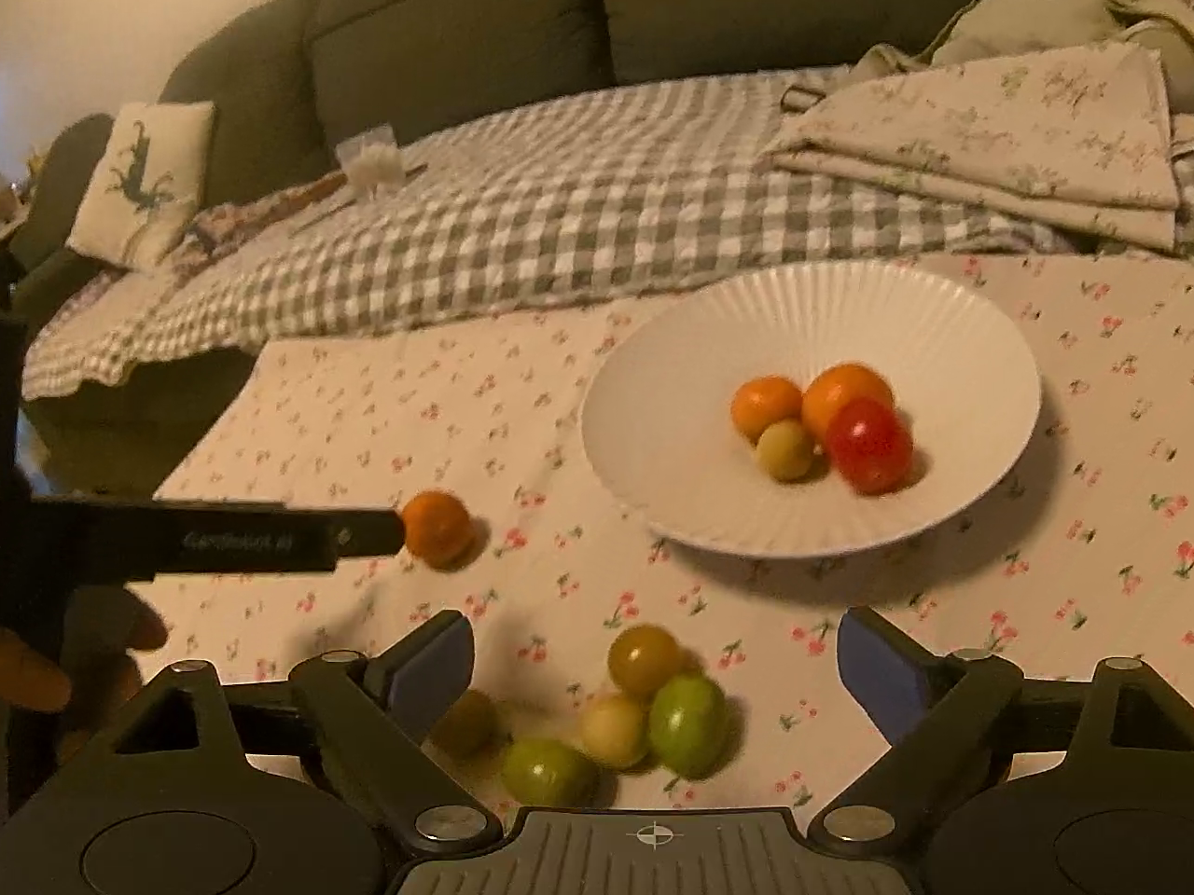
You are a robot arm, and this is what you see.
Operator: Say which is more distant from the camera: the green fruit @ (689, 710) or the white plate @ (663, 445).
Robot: My answer is the white plate.
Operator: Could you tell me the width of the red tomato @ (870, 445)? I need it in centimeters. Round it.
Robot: Probably around 3 centimeters.
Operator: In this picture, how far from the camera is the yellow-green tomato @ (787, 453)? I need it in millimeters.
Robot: Close to 301 millimeters.
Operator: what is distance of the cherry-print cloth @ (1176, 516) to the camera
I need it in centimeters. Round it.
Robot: It's about 23 centimeters away.
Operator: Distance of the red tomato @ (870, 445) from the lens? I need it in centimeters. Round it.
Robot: I'd estimate 27 centimeters.
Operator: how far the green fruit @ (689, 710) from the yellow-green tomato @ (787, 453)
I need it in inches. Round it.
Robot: They're about 5 inches apart.
